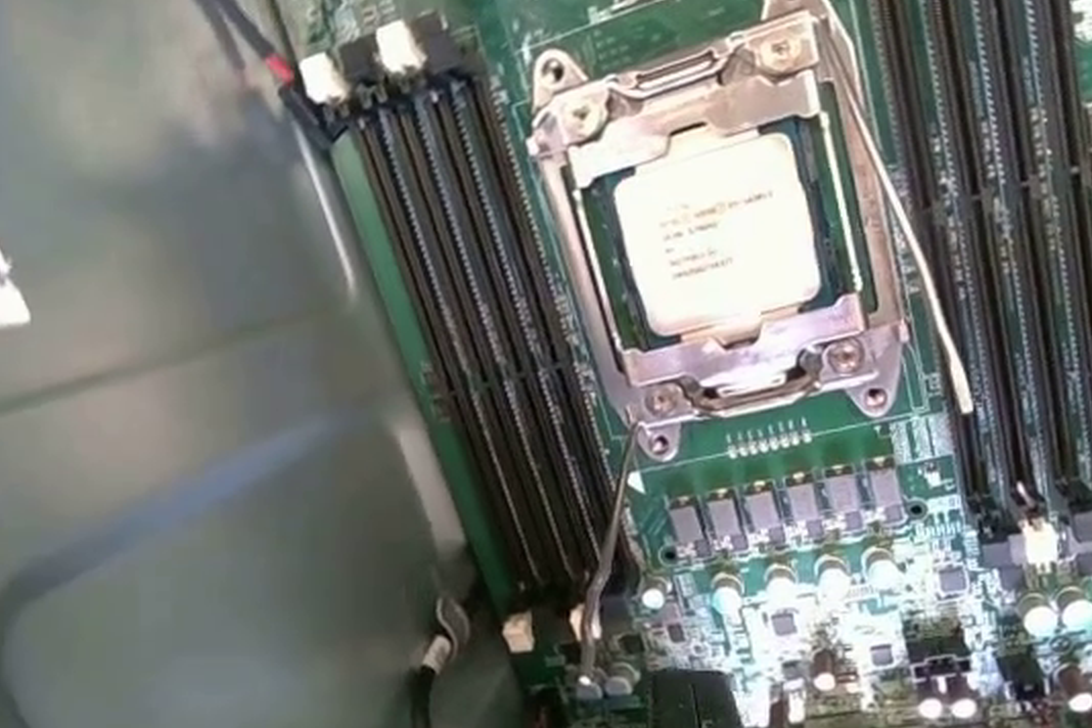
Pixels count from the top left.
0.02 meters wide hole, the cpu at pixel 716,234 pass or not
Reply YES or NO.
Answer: NO
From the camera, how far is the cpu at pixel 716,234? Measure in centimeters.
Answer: 18.7
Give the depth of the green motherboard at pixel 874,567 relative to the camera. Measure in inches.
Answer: 8.1
